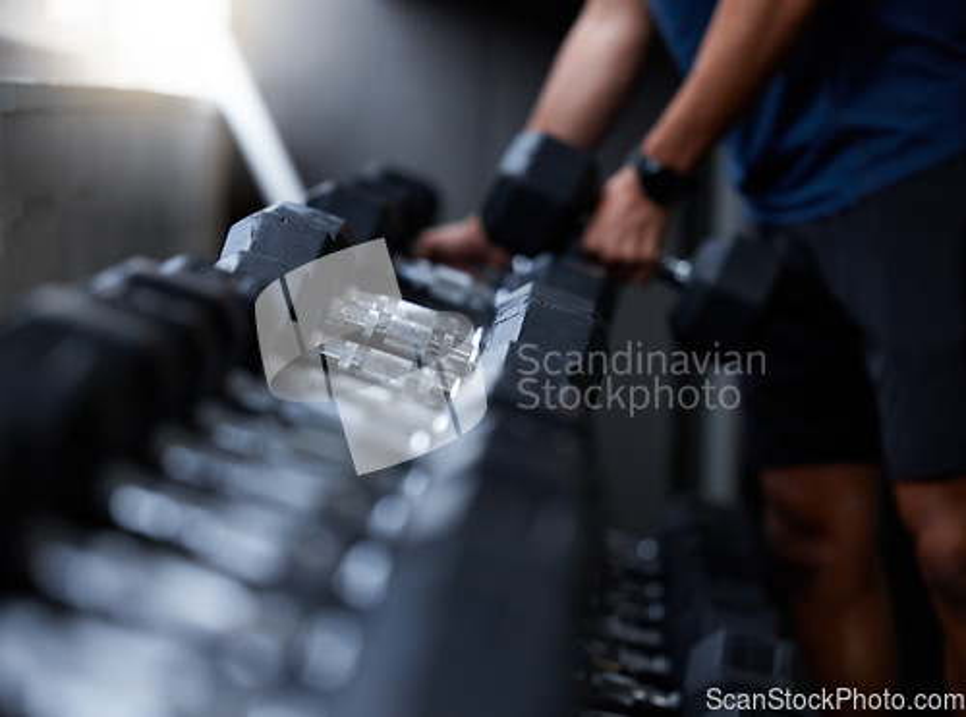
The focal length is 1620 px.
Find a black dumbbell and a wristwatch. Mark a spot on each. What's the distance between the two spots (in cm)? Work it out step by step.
Black dumbbell: at (555, 217), depth ≈ 169.6 cm
Wristwatch: at (659, 178), depth ≈ 169.7 cm
Gap in the image plane ≈ 11.7 cm
Depth gap = 169.7 - 169.6 = 0.1 cm
Distance = √(gap in the image plane² + depth gap²) = √(11.7² + 0.1²) = 11.7 cm
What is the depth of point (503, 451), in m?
0.969
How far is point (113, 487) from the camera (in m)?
0.965
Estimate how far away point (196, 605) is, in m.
0.953
